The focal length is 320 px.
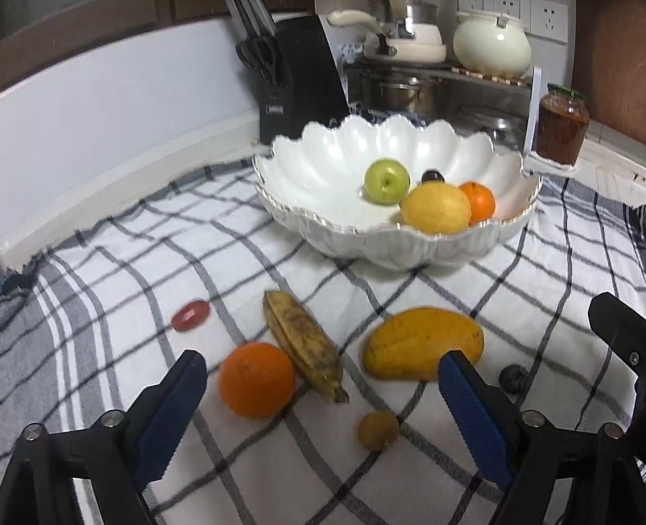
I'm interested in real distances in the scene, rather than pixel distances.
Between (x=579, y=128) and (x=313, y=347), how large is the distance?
22.75 inches

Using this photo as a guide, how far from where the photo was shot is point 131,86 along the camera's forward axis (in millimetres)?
362

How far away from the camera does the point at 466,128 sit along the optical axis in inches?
23.06

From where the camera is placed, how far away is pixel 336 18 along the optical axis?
389 mm

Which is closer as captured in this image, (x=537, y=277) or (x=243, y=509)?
(x=243, y=509)

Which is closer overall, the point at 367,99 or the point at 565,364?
the point at 565,364

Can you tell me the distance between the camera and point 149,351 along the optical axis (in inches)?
8.45

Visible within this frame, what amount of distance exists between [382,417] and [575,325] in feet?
0.610

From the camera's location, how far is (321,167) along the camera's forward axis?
15.04 inches

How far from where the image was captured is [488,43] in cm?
41.3

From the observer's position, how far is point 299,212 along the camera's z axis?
21.6cm

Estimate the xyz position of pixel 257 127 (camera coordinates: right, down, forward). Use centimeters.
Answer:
(-12.2, -25.4, 55.5)

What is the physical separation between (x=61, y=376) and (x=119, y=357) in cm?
6.6

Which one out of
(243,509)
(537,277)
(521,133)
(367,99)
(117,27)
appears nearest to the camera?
(243,509)

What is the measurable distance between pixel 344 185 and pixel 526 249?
0.220m

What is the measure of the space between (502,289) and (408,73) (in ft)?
1.558

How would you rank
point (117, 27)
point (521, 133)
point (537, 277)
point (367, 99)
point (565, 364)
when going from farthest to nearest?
point (367, 99) → point (521, 133) → point (117, 27) → point (537, 277) → point (565, 364)

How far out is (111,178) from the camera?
1.295 feet

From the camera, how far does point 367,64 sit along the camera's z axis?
1.791ft

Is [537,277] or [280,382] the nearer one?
[280,382]

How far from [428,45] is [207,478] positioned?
699 mm

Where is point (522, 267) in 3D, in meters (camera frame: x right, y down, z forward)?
(0.187, 0.004, 0.258)

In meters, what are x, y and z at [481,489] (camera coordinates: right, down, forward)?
(0.087, 0.124, 0.126)
